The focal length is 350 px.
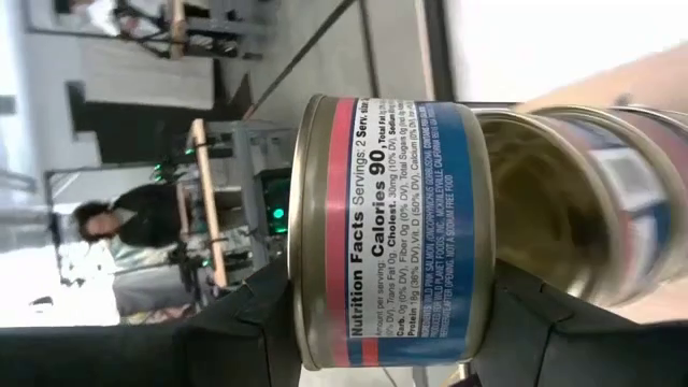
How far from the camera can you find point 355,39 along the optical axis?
82.65 inches

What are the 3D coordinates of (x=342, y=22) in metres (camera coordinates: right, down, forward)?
(-0.033, -1.116, 2.211)

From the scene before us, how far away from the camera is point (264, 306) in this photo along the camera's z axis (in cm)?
6.4

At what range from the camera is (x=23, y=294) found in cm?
322.1

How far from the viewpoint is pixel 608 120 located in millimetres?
123

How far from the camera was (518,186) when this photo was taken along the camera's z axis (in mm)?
107

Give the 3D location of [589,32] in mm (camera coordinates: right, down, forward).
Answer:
(192, -130, 273)

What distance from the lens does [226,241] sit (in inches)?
107.94

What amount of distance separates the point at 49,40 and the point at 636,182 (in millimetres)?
4344

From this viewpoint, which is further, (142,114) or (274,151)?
(142,114)

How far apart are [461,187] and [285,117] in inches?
130.28

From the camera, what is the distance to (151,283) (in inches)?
141.00

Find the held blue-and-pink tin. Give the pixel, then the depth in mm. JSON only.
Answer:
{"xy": [389, 230], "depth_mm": 72}

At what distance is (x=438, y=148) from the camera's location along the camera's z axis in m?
0.08

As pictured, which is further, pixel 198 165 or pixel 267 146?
pixel 267 146

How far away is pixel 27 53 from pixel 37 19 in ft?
1.00

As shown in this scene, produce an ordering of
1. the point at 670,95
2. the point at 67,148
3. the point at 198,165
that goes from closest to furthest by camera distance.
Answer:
1. the point at 670,95
2. the point at 198,165
3. the point at 67,148

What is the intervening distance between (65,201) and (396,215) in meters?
4.23
